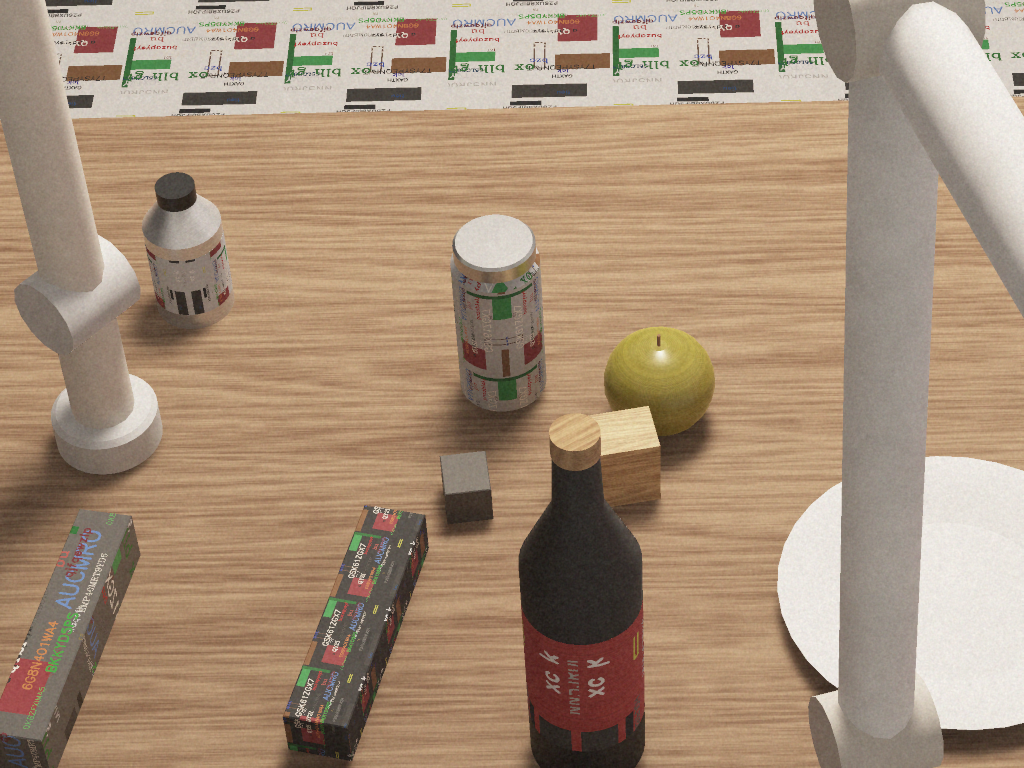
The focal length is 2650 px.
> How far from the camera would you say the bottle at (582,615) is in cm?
160 cm
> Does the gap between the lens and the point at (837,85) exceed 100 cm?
yes
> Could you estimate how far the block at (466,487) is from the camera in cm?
187 cm
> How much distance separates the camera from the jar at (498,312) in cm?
188 cm
